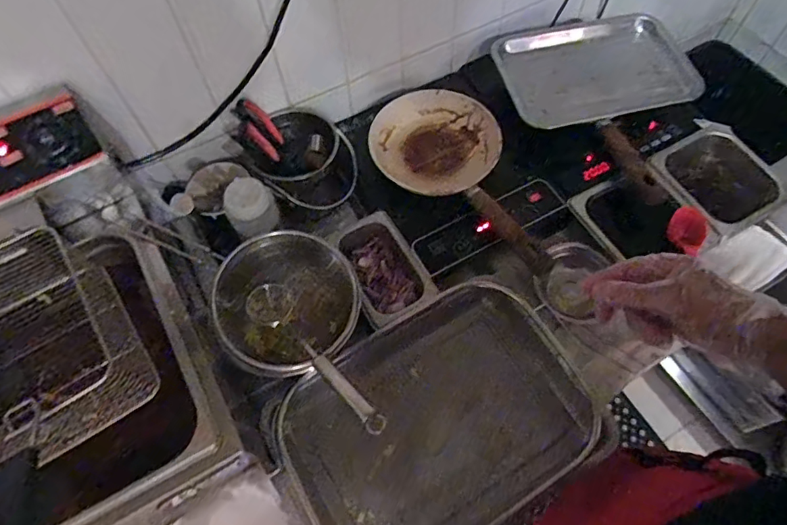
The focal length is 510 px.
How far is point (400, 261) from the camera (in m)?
0.736
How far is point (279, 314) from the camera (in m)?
0.611
